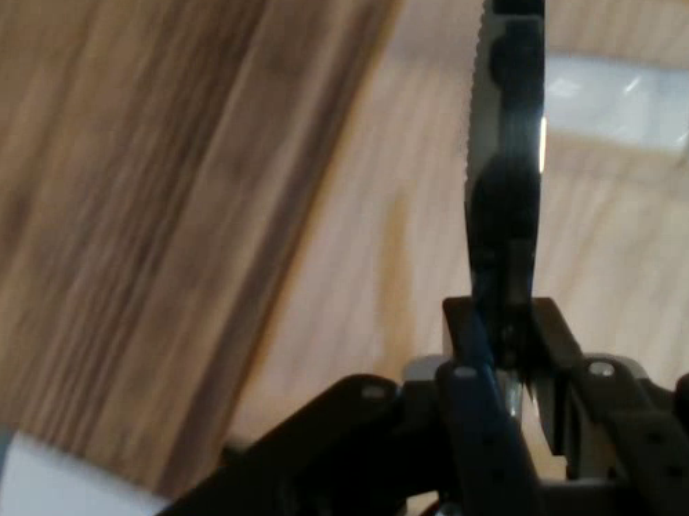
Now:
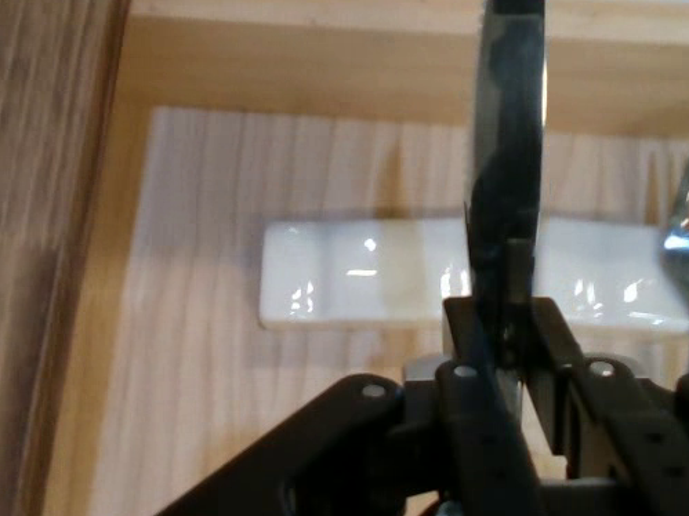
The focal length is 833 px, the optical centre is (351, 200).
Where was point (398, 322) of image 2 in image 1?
[584, 135]
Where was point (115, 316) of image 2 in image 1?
[364, 94]
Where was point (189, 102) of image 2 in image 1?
out of view
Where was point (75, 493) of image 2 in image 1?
[314, 210]
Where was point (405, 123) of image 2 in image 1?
out of view
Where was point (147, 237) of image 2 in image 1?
[399, 42]
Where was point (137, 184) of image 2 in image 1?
[399, 1]
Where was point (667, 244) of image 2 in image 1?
out of view
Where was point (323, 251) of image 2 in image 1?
hidden
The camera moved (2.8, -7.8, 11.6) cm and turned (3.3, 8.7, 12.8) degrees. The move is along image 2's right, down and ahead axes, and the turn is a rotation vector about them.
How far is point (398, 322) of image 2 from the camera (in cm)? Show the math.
In image 1: (584, 135)
Lens distortion: small
With the camera's turn undone = (584, 135) rotated by (-3.3, -8.7, -12.8) degrees = (438, 149)
Shift in y = 149 − 322 = -173 px
Pixels from centre = 149 − 200 = -51 px
Depth = (focal length × move down − pixels from centre × move ahead) ÷ shift = (833 × (-7.8) − (-51) × 11.6) ÷ (-173) = (-6497.4 − (-591.6)) ÷ (-173) = -5905.8 ÷ (-173) = 34.1 cm
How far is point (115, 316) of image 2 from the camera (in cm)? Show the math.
In image 1: (364, 94)
Lens distortion: small
With the camera's turn undone = (364, 94) rotated by (-3.3, -8.7, -12.8) degrees = (219, 155)
Shift in y = 155 − 316 = -161 px
Pixels from centre = 155 − 200 = -45 px
Depth = (focal length × move down − pixels from centre × move ahead) ÷ shift = (833 × (-7.8) − (-45) × 11.6) ÷ (-161) = (-6497.4 − (-522)) ÷ (-161) = -5975.4 ÷ (-161) = 37.1 cm
